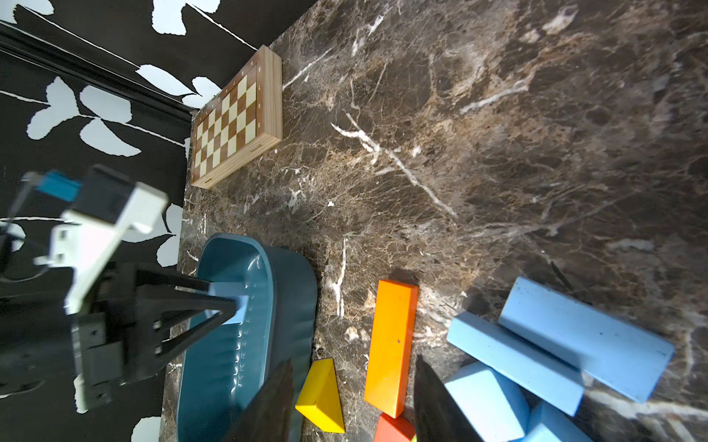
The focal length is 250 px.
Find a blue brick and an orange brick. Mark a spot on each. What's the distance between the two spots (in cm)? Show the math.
Blue brick: at (623, 355), depth: about 11.5 cm
Orange brick: at (396, 298), depth: about 18.8 cm
Offset across the image: about 9.2 cm
Depth offset = 18.8 - 11.5 = 7.3 cm
Straight-line distance = sqrt(offset across the image^2 + depth offset^2) = sqrt(9.2^2 + 7.3^2) = 11.7 cm
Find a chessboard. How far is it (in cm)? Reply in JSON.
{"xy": [237, 126], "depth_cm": 35.8}
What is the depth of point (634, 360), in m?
0.11
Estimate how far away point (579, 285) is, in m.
0.14
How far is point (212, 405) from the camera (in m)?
0.32
